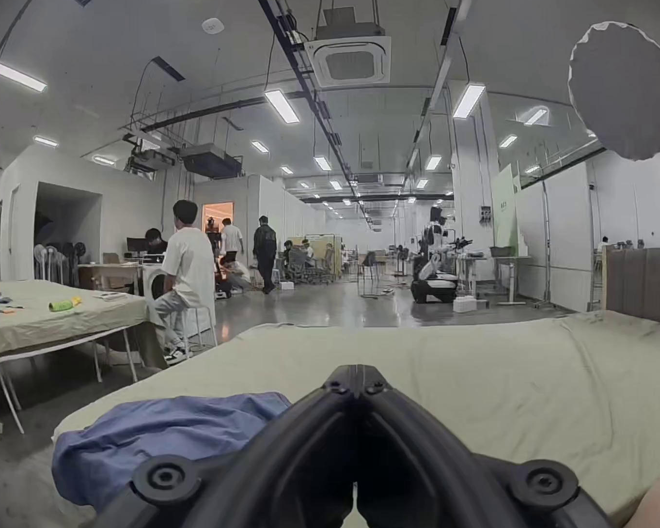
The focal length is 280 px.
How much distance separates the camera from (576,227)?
7.556ft

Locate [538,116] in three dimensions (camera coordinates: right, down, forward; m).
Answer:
(6.395, -4.590, 6.022)

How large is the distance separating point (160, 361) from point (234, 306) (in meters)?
2.931

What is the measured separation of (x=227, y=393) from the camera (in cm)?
65.4

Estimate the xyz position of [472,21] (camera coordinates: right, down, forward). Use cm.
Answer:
(260.3, -466.0, 337.9)

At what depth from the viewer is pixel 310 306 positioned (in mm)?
4505

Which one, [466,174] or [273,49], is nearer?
[273,49]

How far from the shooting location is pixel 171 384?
0.668 m

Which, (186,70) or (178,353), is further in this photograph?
(186,70)

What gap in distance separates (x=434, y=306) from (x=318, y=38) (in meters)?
4.020

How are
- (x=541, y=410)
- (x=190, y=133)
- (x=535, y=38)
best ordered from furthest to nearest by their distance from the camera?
(x=190, y=133), (x=535, y=38), (x=541, y=410)

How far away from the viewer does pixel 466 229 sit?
5.960 meters

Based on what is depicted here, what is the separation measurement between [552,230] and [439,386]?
3.551 meters

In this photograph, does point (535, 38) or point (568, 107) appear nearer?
point (535, 38)

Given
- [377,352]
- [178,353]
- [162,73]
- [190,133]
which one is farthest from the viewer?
[190,133]

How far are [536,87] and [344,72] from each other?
6.080 m

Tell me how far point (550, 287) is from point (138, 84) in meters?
9.747

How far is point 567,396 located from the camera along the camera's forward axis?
441 millimetres

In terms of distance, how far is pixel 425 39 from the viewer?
4225 mm

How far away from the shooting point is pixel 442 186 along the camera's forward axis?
26.528 feet

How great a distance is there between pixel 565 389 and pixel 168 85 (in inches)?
340.58

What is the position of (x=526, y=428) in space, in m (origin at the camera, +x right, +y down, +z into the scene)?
(0.374, 0.334, 0.385)

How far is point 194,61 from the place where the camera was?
188.63 inches
